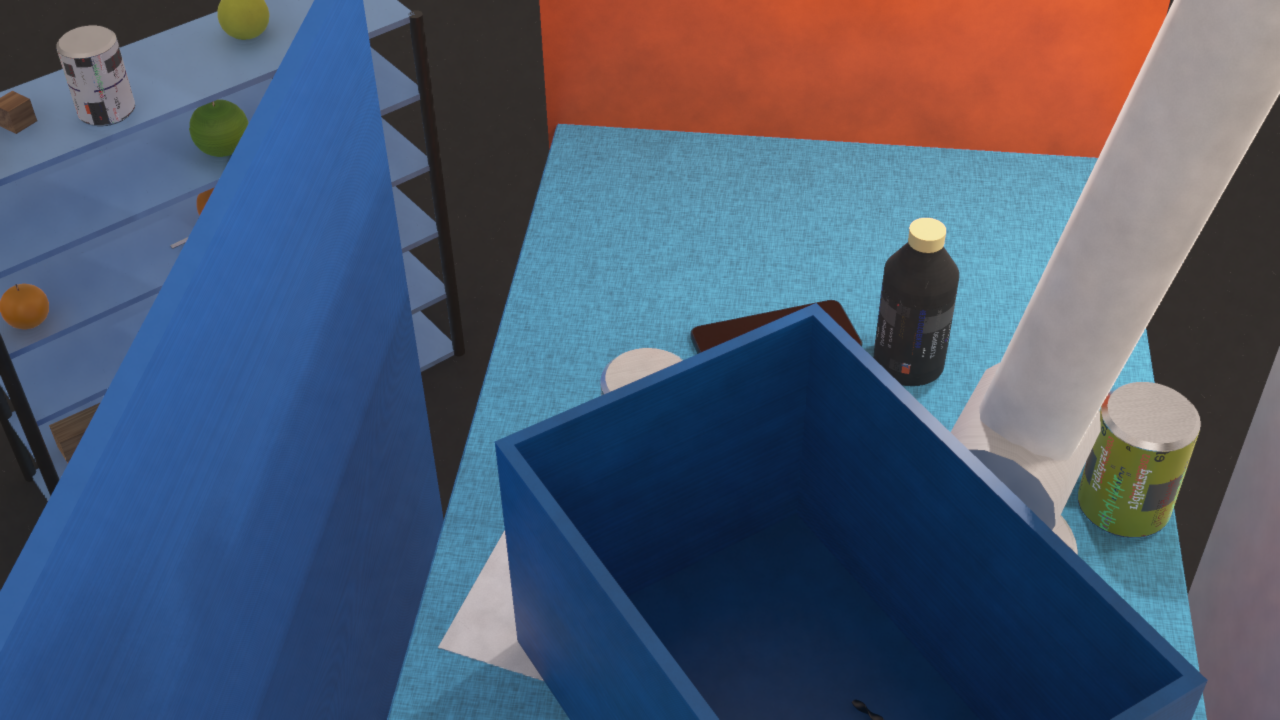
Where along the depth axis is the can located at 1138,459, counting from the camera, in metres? 1.18 m
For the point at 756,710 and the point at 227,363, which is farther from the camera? the point at 227,363
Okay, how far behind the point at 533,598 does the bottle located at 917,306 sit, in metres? 0.22 m
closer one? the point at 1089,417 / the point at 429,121 the point at 1089,417
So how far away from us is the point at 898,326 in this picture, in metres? 1.33 m
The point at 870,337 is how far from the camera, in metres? 1.42 m
